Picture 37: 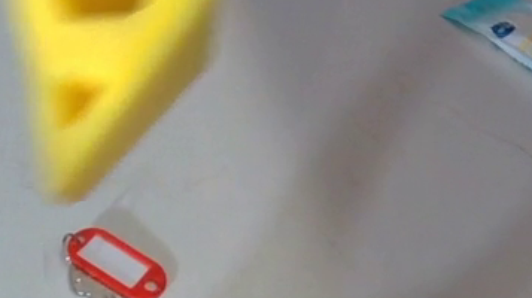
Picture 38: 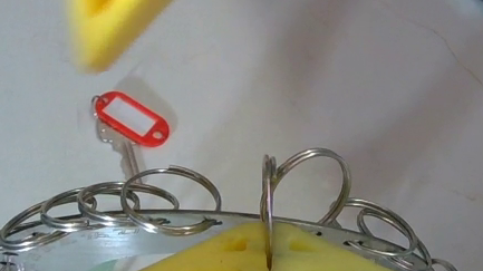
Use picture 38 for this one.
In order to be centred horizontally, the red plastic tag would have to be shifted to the right.
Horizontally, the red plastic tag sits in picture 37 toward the left.
